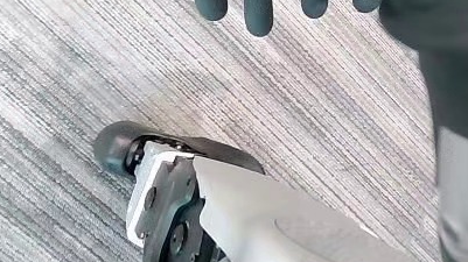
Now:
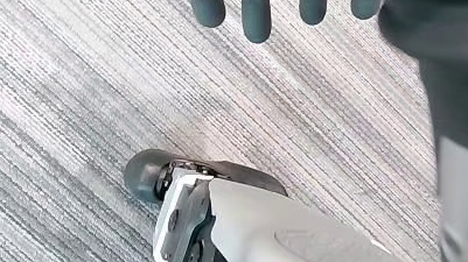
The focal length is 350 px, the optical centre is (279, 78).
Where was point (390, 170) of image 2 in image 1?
[372, 147]
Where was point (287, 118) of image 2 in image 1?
[268, 92]
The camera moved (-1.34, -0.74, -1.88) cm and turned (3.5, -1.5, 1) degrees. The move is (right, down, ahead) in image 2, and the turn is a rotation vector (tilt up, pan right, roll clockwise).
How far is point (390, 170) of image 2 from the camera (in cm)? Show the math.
Match in image 1: (372, 147)
Lens distortion: small
Corrected for the turn = (372, 147) rotated by (-3.5, 1.5, -1) degrees = (385, 168)
Disparity in x = 385 − 390 = -5 px, too small to triangulate
Estimated depth ≈ 47.8 cm
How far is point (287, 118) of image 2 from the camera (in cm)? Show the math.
Match in image 1: (268, 92)
Lens distortion: small
Corrected for the turn = (268, 92) rotated by (-3.5, 1.5, -1) degrees = (278, 114)
Disparity in x = 278 − 287 = -9 px, too small to triangulate
Estimated depth ≈ 45.7 cm
